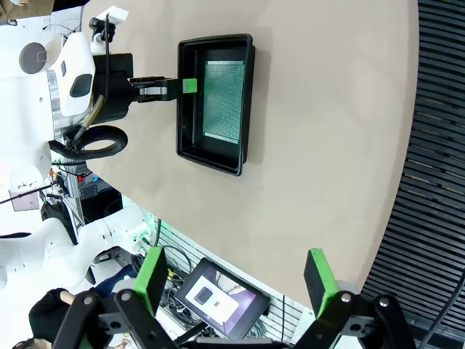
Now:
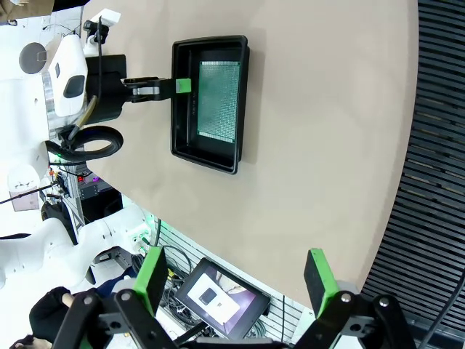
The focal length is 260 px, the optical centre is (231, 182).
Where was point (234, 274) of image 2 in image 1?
[234, 274]
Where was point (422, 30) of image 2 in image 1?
[423, 31]
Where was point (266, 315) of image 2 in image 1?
[266, 315]
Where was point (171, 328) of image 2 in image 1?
[171, 328]
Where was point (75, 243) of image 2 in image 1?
[75, 243]
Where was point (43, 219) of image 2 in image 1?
[43, 219]
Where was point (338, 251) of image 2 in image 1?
[339, 251]
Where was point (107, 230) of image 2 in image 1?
[107, 230]
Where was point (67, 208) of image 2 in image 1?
[67, 208]
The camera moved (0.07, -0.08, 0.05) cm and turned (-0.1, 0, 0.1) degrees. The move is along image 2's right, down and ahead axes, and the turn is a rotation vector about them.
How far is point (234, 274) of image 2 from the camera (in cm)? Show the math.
In image 1: (234, 274)
Lens distortion: small
With the camera's turn undone = (234, 274) rotated by (0.1, 0, -0.1) degrees = (234, 273)
Parallax in y = 273 - 274 = -1 px, too small to triangulate
Depth ~ 69.0 cm
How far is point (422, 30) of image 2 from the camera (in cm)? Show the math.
In image 1: (423, 31)
Lens distortion: too large to triangulate
Depth ~ 16.8 cm
